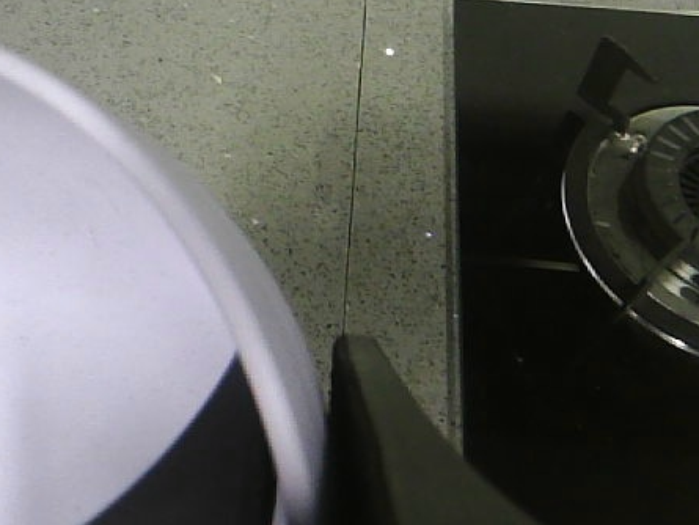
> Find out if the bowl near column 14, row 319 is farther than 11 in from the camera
no
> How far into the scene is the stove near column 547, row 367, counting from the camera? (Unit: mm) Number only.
405
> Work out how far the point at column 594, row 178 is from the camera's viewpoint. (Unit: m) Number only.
0.455
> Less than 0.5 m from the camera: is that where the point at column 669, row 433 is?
yes
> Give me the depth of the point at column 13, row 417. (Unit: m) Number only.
0.157
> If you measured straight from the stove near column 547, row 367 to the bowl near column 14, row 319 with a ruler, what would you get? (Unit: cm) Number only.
30.2
